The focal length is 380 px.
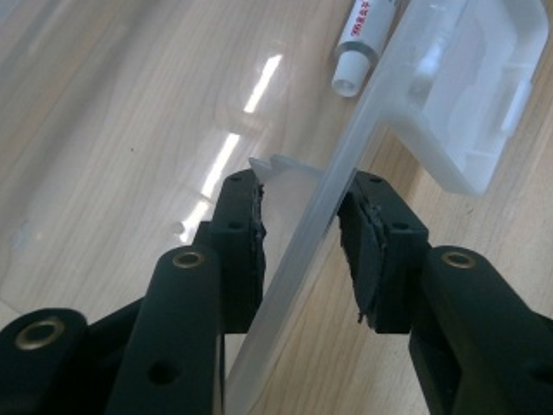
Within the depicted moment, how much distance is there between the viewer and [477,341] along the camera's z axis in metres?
0.055

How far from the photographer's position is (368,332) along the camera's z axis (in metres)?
0.158

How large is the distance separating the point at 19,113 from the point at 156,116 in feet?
0.275

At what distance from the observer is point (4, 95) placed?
8.59 inches

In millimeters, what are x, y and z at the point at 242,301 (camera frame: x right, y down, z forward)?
(-7, 21, 82)

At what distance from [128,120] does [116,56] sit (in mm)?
44

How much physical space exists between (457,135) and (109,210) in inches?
6.33

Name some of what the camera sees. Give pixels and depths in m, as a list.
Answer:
- small white tube [360,38]: 0.171 m

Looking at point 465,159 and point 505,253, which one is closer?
point 465,159

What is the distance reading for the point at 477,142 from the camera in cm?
11.7

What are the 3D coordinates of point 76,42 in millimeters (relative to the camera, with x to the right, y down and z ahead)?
(-119, -98, 222)

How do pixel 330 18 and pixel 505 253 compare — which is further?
pixel 330 18

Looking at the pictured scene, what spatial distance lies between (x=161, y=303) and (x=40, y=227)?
0.165 m

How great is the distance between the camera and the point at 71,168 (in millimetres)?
199

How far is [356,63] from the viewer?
17.2 centimetres

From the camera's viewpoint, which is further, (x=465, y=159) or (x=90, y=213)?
(x=90, y=213)

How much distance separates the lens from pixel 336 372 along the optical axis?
0.510 feet

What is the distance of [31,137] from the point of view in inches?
8.19
